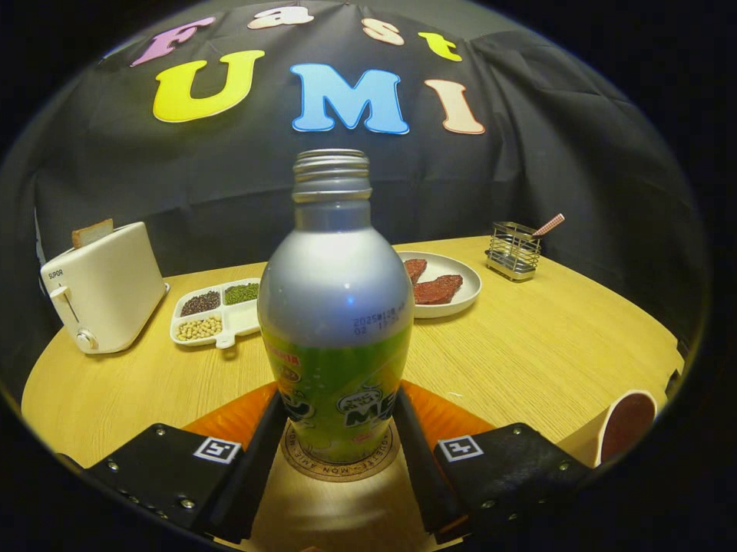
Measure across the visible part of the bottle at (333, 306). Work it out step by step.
Real span ≈ 5.7 cm
Edge pixels: (258, 306), (413, 306)
Apparent span = 413 − 258 = 155 px
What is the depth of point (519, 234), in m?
0.37
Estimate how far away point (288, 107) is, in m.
0.46
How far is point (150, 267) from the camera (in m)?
0.34
